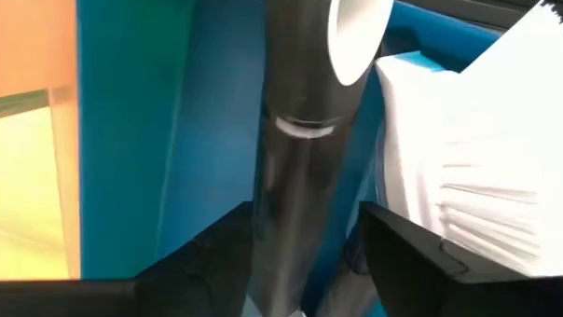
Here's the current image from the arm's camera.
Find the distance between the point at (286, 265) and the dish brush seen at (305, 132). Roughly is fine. 6 cm
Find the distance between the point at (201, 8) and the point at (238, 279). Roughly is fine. 14 cm
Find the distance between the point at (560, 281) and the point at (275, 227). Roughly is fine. 8 cm
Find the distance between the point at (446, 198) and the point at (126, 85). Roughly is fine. 15 cm
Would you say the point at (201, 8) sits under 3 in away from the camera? No
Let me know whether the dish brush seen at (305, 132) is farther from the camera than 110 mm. No
